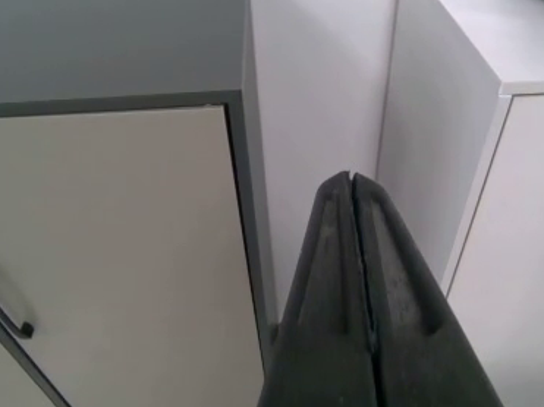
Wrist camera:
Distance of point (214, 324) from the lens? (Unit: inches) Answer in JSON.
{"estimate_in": 17.6}
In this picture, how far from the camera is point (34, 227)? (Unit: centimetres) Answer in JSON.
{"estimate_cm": 35.3}
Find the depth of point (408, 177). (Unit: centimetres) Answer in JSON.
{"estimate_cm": 49.4}
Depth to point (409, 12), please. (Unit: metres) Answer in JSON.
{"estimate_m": 0.448}
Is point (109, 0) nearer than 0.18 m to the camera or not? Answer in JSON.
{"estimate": false}
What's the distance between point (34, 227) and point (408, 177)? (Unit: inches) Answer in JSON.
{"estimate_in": 13.6}
